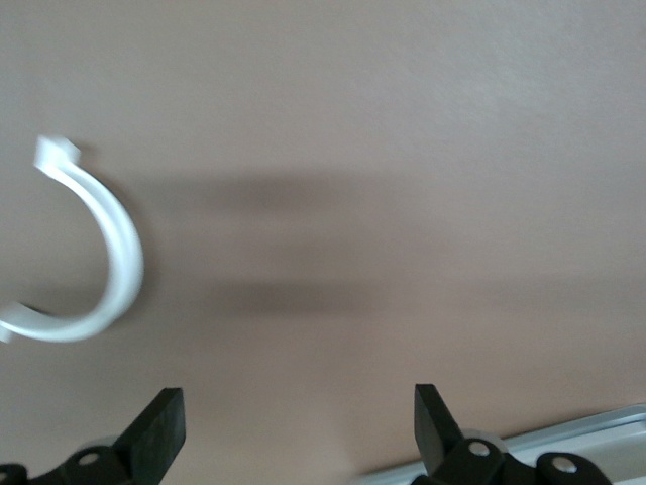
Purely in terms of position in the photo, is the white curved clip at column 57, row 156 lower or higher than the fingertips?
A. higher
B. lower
A.
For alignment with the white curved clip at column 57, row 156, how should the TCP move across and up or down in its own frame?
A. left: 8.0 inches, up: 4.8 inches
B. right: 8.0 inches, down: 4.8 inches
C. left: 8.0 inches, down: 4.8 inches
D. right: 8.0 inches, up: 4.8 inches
A.
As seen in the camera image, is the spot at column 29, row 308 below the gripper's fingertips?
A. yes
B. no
B.
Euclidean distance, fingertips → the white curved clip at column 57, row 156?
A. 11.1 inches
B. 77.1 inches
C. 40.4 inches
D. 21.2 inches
A.
